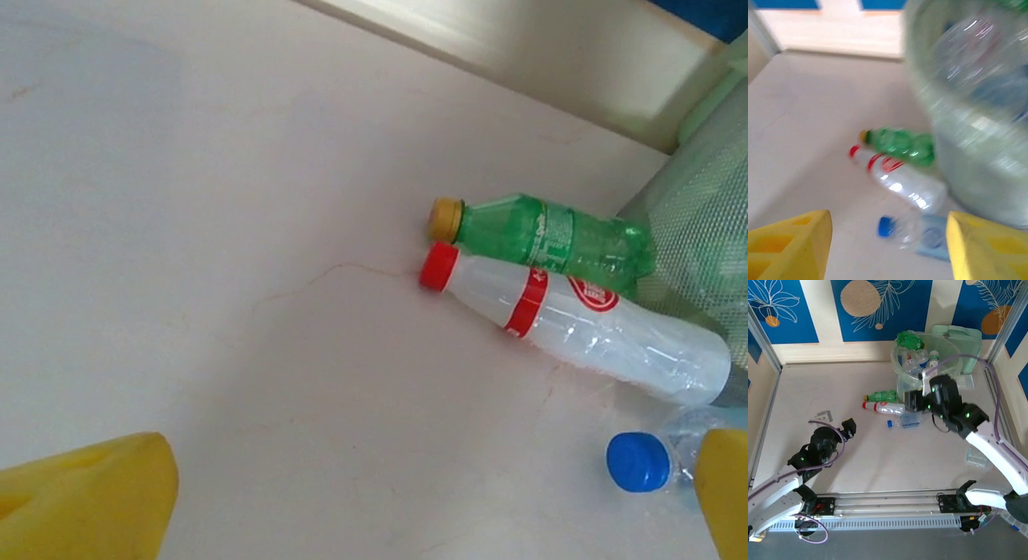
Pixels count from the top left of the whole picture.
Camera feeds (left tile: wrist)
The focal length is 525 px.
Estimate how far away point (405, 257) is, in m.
0.35
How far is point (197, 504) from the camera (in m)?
0.22
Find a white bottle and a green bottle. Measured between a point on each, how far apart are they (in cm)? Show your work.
White bottle: at (585, 325), depth ≈ 31.9 cm
Green bottle: at (545, 231), depth ≈ 34.5 cm
Offset in the image plane ≈ 6.2 cm
Depth offset = 34.5 - 31.9 = 2.6 cm
Distance = sqrt(offset in the image plane^2 + depth offset^2) = sqrt(6.2^2 + 2.6^2) = 6.7 cm
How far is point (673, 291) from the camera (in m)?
0.37
